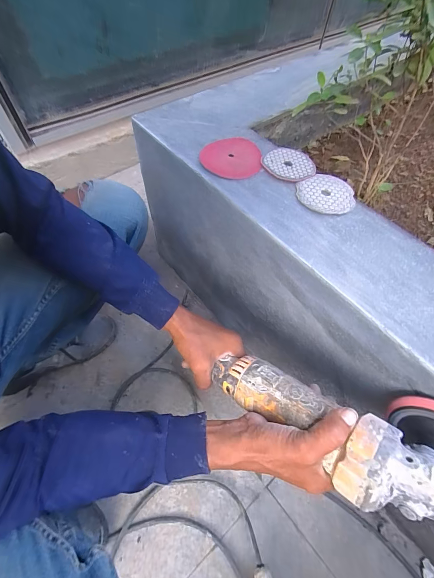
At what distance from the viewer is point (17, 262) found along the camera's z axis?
0.41 meters

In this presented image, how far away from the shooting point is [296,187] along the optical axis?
406mm

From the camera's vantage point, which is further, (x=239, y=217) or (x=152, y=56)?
(x=152, y=56)

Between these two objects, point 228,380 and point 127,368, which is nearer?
point 228,380

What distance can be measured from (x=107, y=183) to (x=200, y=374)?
31.0cm

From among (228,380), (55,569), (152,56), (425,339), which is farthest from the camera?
(152,56)

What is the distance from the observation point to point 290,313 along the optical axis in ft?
1.43

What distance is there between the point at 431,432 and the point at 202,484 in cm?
42.6

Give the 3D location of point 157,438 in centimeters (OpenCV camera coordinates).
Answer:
(-6.4, 16.0, 31.6)

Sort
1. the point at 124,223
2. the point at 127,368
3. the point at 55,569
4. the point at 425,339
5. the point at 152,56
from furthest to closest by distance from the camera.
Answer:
the point at 152,56 > the point at 127,368 > the point at 124,223 > the point at 425,339 > the point at 55,569

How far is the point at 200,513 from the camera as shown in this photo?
543 mm

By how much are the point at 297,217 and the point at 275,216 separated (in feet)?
0.10

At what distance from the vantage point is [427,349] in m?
0.29

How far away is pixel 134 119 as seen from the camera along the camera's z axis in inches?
18.78

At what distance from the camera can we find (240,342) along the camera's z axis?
0.41 metres

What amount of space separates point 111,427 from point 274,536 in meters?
0.42

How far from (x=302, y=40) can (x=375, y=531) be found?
1633 mm

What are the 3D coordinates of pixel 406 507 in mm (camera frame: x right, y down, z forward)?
(171, 197, 268)

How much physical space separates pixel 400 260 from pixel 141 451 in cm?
37.1

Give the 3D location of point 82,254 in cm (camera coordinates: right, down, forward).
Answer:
(-16.5, -4.3, 35.1)

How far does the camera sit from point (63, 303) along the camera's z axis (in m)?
0.45

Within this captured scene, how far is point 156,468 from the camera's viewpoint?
12.11 inches

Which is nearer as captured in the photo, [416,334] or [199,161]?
[416,334]
